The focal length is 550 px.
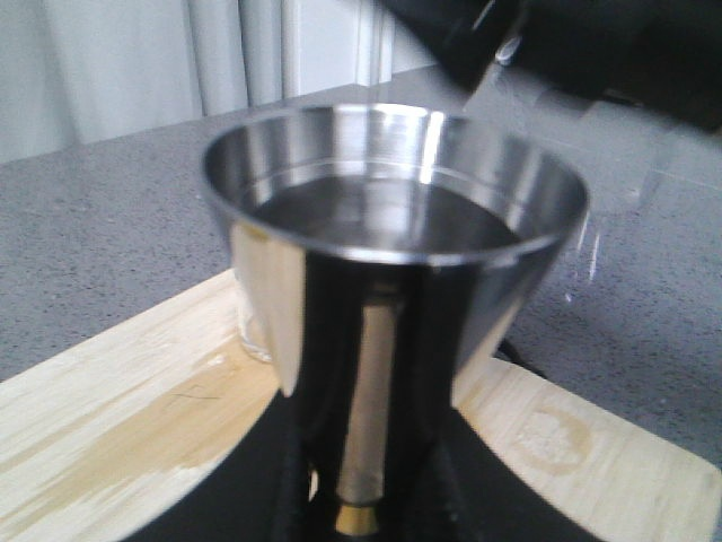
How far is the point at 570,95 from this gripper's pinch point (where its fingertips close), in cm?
10.3

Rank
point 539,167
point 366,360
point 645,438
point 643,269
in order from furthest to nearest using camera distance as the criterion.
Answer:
1. point 643,269
2. point 645,438
3. point 539,167
4. point 366,360

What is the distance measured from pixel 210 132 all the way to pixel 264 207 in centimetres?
55.9

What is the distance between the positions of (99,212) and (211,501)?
43.5 cm

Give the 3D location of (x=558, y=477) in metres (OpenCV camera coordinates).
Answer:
(0.083, 0.096, 0.236)

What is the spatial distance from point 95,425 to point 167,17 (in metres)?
0.465

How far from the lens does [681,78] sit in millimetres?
149

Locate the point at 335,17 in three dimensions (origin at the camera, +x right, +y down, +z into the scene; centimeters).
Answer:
(-3.5, -30.9, 75.0)

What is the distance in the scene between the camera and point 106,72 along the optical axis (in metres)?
0.572

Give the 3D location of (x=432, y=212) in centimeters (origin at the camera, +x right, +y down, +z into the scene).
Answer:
(1.3, -0.7, 10.5)

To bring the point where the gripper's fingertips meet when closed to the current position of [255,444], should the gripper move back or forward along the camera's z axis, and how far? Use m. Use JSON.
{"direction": "back", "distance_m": 0.039}

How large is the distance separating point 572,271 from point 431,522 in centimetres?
37.6

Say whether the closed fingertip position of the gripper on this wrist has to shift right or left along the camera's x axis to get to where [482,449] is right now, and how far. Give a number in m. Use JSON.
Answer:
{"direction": "right", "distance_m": 0.018}

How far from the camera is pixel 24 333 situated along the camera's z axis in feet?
1.057

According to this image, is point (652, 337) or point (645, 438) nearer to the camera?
point (645, 438)

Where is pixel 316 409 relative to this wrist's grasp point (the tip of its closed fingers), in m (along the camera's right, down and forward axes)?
(-0.006, -0.011, -0.041)

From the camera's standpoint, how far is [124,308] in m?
0.346

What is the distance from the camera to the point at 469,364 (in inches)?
2.76

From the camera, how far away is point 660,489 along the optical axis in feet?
0.763

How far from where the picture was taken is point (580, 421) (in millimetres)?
263

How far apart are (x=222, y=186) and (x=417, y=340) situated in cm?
4.0

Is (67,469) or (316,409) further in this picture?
(67,469)

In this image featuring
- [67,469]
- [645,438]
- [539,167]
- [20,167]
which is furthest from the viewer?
[20,167]

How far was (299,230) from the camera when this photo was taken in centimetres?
9.6

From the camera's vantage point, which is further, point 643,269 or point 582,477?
point 643,269

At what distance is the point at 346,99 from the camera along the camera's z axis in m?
0.749

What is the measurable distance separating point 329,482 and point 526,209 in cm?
5.3
